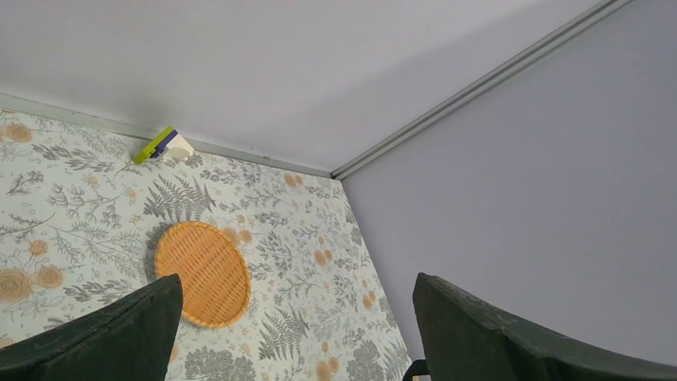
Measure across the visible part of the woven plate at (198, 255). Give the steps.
True span ≈ 17.7 cm
Opposite edges: (175, 226), (235, 321)
Span in pixels = √((235 − 175)² + (321 − 226)²) = 112 px
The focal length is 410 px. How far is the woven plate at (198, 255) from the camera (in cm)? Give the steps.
Distance = focal length × true span ÷ span in pixels = 410 × 17.7 ÷ 112 = 64.8 cm
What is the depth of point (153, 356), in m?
0.119
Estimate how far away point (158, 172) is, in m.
0.687
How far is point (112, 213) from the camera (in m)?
0.584
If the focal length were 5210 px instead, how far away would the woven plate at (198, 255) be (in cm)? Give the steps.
Distance = focal length × true span ÷ span in pixels = 5210 × 17.7 ÷ 112 = 823.4 cm
